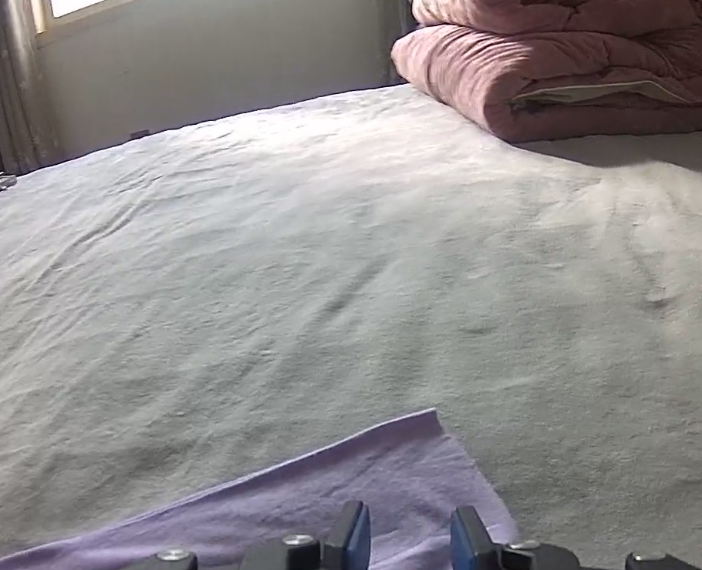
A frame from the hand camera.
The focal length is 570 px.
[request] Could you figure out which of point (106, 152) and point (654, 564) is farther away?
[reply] point (106, 152)
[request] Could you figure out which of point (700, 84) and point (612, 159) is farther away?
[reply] point (700, 84)
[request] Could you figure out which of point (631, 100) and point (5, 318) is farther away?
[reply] point (631, 100)
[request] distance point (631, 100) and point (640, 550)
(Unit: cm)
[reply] 67.3 centimetres
